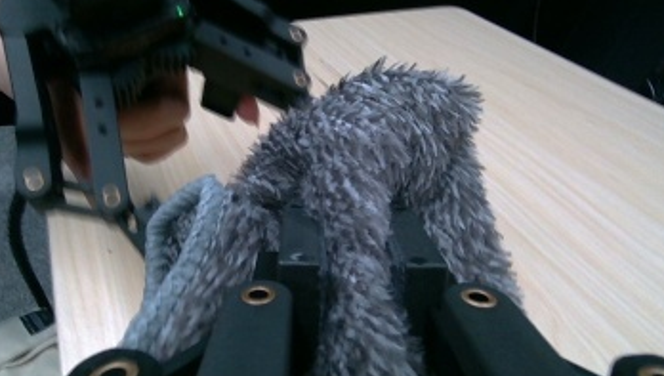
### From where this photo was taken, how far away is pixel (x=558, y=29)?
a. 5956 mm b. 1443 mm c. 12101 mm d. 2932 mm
b

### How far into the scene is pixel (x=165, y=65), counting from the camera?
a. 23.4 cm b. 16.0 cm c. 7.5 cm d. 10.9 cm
b

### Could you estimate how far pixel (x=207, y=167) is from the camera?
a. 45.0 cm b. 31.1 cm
b

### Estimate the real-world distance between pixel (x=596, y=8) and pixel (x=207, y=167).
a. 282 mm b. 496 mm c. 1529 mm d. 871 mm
c

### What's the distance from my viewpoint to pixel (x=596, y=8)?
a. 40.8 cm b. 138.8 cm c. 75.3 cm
b

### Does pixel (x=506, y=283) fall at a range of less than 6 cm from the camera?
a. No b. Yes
a

